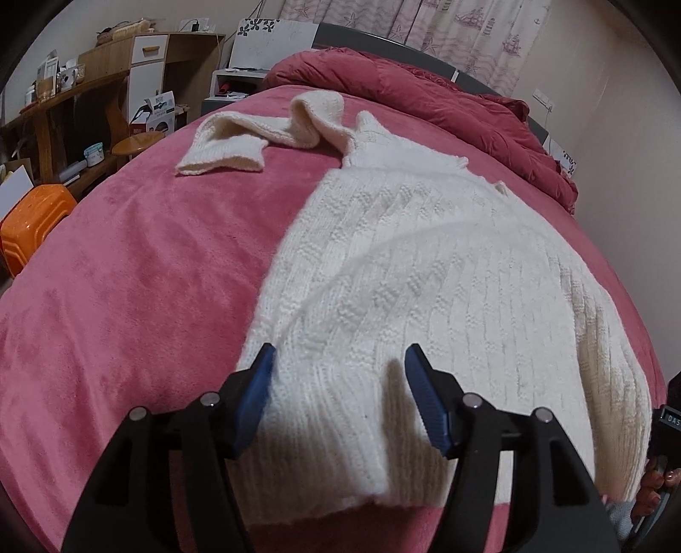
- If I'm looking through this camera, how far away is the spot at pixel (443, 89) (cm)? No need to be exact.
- 101 cm
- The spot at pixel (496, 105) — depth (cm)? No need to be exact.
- 113 cm
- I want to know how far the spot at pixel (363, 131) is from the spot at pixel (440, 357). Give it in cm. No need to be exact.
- 31 cm
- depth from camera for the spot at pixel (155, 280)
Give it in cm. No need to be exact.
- 12 cm
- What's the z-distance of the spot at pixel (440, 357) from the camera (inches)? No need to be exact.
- 5 in
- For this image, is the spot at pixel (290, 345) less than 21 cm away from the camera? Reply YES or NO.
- YES
